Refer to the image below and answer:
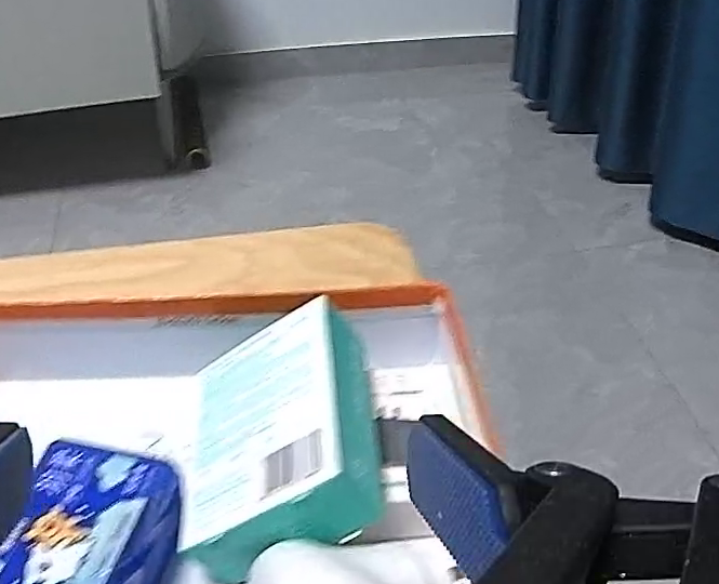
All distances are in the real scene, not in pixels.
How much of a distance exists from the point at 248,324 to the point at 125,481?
10.0cm

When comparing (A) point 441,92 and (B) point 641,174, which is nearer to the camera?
(B) point 641,174

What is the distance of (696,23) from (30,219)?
1.06 metres

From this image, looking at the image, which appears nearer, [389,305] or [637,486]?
[389,305]

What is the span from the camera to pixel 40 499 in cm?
27.1

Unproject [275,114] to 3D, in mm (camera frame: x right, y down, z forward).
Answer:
(-160, -344, 1534)

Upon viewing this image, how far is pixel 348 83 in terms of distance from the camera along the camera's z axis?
65.03 inches

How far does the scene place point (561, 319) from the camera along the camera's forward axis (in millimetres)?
1031

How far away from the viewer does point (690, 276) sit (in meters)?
1.11

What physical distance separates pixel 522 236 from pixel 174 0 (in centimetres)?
65.4

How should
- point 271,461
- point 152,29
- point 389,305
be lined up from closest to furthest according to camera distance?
point 271,461
point 389,305
point 152,29

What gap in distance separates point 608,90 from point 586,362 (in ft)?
1.79

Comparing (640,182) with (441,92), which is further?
(441,92)

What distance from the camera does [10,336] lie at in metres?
0.35

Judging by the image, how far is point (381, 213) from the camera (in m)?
1.23

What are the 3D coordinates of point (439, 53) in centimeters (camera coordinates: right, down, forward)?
(18.5, -51.7, 171.4)

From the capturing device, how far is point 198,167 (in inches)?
53.30

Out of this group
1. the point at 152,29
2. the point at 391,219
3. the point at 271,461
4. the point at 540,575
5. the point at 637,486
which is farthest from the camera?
the point at 391,219

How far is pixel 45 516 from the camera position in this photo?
266 millimetres

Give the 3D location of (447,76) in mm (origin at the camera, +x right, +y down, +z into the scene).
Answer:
(196, -458, 1689)

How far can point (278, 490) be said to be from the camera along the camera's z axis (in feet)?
0.85

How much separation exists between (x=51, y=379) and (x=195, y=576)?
13.7 cm

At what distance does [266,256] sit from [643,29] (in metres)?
0.95
